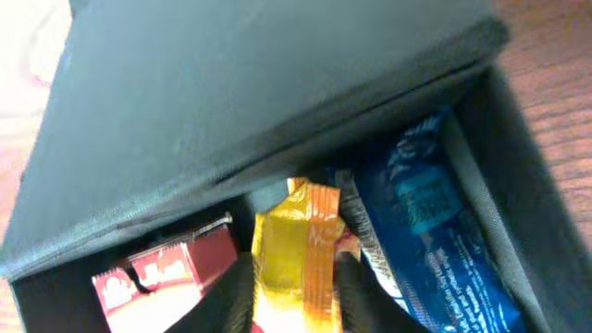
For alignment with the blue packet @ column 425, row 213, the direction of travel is right.
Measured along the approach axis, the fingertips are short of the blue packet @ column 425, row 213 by 0.011m.
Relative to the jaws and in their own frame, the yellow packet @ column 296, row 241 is 0.001m right, 0.012m up and 0.002m forward.
